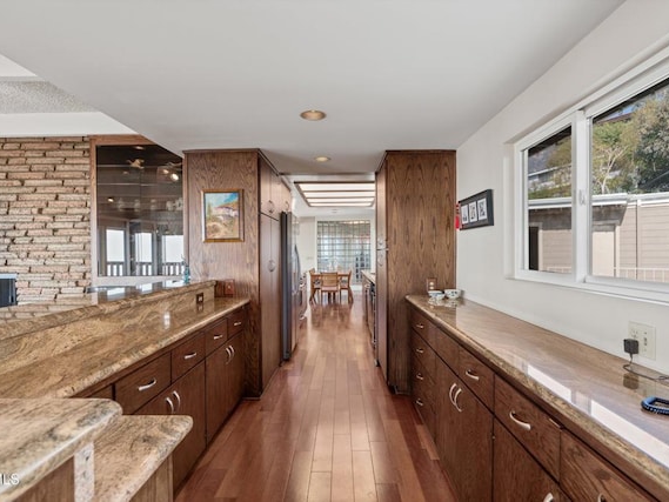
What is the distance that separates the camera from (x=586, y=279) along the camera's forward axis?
160 centimetres

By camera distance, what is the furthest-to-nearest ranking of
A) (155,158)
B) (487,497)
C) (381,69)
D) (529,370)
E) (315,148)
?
(155,158) → (315,148) → (381,69) → (487,497) → (529,370)

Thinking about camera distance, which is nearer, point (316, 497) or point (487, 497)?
point (487, 497)

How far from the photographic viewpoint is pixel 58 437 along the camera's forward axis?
1.44 ft

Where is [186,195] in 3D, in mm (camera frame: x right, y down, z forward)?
(-1372, -514, 3265)

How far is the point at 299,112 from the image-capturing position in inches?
92.2

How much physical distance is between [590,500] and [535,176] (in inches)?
70.4

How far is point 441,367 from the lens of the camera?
204 centimetres

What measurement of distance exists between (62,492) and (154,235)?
3880 mm

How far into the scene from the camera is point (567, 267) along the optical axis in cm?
177

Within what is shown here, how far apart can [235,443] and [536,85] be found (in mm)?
2911

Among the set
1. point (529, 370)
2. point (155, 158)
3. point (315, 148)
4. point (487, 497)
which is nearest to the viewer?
point (529, 370)

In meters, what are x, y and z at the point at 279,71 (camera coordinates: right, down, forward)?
(-0.29, -0.94, 1.82)

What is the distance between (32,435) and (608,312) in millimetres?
1744

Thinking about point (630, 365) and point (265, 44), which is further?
point (265, 44)

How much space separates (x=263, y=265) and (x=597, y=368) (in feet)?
9.01

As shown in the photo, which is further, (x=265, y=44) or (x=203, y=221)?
(x=203, y=221)

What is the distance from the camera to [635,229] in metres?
1.38

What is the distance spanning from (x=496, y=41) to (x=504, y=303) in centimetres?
154

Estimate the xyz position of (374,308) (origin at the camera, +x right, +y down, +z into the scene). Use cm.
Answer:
(54, 77, 462)

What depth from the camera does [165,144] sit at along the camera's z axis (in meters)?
3.06

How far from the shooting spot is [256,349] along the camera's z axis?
10.5ft

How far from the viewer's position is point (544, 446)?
1.02m
